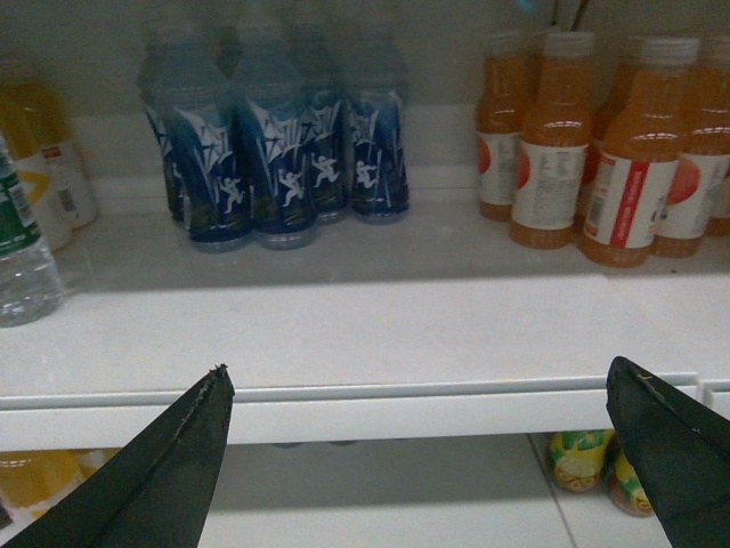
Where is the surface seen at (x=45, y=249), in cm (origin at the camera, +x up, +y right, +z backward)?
(3.1, -27.3, -37.4)

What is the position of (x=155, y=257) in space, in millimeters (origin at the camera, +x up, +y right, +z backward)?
(30, -230, -475)

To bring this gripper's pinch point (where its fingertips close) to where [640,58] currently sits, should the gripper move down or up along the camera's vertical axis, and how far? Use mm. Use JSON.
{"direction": "up", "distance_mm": 210}

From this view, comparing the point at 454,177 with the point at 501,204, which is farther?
the point at 454,177

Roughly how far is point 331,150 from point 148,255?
8.81 inches

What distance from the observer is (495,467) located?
58.3 centimetres

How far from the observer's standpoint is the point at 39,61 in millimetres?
496

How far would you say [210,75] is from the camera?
1.355 ft

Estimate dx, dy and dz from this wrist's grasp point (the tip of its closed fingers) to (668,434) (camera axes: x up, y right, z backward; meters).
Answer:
(-0.004, 0.044, 0.019)

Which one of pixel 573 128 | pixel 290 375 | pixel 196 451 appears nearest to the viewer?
pixel 196 451

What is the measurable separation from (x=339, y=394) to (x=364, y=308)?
9.9 centimetres

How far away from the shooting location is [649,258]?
1.504ft

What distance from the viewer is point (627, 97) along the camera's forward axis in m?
0.392

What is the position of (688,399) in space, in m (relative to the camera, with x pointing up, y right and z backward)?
(-0.021, 0.058, -0.084)

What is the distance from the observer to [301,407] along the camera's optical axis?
303 millimetres

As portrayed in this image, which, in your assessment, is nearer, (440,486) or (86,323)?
(86,323)

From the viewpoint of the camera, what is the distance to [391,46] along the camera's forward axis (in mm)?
454

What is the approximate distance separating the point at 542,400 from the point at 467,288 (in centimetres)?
13.0

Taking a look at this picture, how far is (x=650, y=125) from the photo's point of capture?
0.383 metres

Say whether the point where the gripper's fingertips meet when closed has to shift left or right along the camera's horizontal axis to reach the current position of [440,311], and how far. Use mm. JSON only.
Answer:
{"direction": "right", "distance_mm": 45}

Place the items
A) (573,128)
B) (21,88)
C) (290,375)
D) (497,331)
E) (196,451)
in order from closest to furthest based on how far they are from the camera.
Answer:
(196,451), (290,375), (497,331), (573,128), (21,88)

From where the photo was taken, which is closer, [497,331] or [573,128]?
[497,331]

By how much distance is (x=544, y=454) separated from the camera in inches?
23.22

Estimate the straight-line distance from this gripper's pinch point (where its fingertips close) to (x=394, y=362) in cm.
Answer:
22.6

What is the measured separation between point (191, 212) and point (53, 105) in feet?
0.681

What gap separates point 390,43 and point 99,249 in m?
0.377

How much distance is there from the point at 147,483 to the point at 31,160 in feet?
1.648
